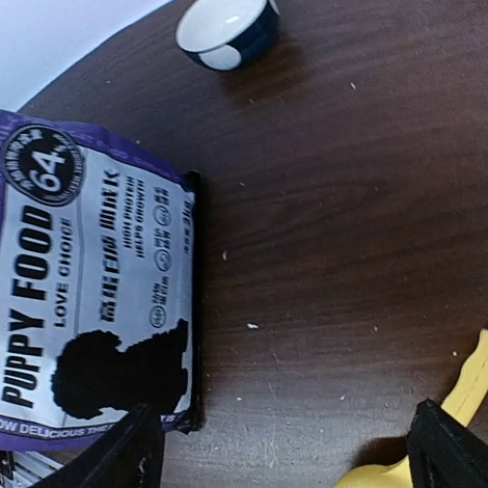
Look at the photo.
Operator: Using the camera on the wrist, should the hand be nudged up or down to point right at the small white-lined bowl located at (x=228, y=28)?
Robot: Up
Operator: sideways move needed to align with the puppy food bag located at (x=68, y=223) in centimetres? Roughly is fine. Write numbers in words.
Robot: Thirteen centimetres left
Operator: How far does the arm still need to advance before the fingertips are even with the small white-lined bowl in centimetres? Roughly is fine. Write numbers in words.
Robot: Thirty-two centimetres
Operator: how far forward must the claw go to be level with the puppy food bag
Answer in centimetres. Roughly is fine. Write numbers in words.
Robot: Twelve centimetres
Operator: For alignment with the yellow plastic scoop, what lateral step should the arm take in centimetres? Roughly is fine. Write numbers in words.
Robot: Eleven centimetres right
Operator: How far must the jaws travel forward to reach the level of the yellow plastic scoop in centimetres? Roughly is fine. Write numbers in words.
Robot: Six centimetres
